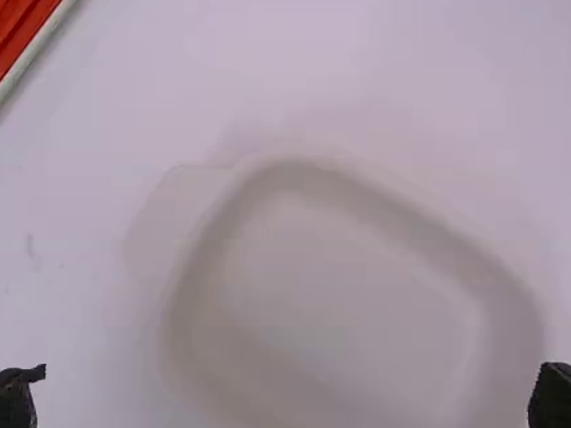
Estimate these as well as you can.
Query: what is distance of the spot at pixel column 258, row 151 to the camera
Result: about 29.6 centimeters
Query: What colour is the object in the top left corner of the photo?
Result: It is orange-red with a pale edge.
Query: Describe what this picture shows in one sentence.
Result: A blurry, pale, shallow tray-like object with rounded corners rests on a whitish surface, with part of an orange-red object in one corner and dark gripper tips at the lower edges.
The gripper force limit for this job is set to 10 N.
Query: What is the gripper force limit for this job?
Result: 10 N
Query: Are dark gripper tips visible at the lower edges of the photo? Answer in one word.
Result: Yes
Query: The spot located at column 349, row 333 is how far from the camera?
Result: about 28.7 centimeters
